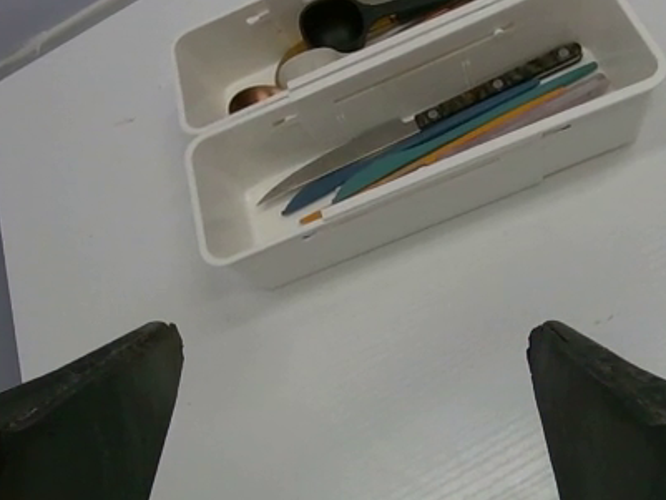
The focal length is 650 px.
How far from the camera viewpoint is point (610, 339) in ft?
1.129

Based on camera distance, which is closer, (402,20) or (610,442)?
(610,442)

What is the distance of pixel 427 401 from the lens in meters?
0.367

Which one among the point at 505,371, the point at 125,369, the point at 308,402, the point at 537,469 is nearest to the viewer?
the point at 125,369

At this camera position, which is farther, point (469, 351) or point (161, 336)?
point (469, 351)

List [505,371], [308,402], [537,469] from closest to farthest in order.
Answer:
1. [537,469]
2. [505,371]
3. [308,402]

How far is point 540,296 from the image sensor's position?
0.368 m

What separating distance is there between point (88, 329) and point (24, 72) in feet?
0.920

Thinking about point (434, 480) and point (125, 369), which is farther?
point (434, 480)

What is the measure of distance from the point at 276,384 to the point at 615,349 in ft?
0.656

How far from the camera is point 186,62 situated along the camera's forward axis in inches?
18.66

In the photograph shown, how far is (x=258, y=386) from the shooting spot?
0.408 metres

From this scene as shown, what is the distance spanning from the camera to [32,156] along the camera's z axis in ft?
1.830

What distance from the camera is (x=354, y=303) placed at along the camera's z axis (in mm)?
408

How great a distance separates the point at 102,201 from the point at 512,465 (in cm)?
35.8

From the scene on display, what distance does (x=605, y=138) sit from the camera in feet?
1.226

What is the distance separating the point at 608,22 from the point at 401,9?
0.146 metres

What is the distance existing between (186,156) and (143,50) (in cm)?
19.9

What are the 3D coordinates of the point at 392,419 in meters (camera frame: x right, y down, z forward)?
(0.035, 0.097, 0.369)

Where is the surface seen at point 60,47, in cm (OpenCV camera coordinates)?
(-24.7, -18.4, 60.8)

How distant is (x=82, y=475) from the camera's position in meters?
0.105

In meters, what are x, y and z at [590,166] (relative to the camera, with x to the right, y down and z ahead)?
(0.159, -0.051, 0.391)

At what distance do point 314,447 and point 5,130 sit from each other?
40.7cm
